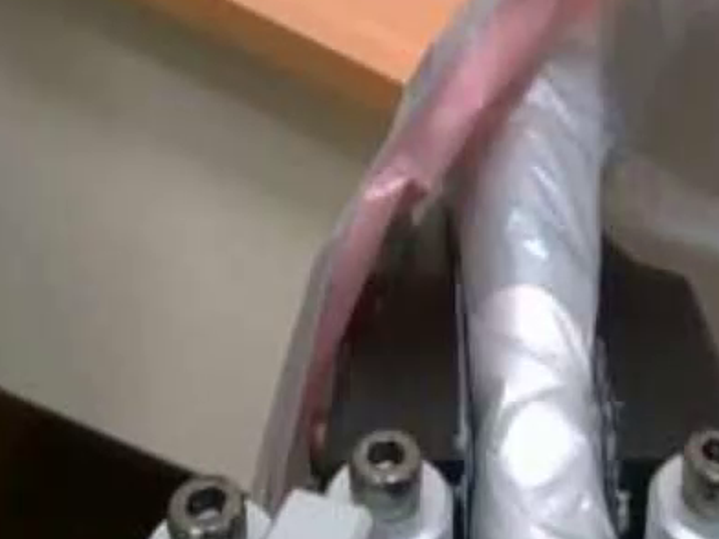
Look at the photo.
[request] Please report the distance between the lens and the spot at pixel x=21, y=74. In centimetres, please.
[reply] 35.3
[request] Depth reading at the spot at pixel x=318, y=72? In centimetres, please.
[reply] 32.4
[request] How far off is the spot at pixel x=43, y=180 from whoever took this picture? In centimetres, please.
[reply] 36.5
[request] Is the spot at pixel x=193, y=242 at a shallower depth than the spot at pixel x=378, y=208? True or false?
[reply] False
